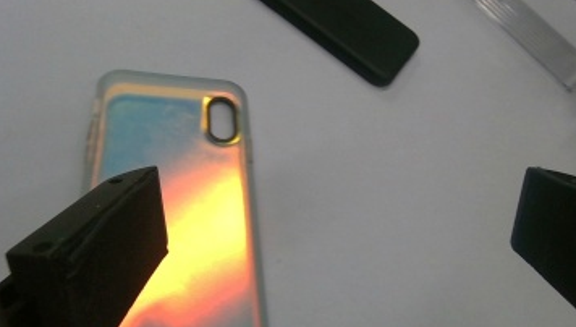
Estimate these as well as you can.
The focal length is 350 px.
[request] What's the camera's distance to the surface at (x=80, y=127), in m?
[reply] 0.171 meters
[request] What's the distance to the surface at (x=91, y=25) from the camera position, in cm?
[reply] 20.4 centimeters
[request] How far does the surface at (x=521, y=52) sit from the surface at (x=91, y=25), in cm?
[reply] 37.7 centimeters
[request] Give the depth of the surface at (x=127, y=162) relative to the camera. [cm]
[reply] 16.9 centimeters
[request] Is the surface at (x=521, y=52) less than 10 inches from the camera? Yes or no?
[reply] no
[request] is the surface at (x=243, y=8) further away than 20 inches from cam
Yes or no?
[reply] no
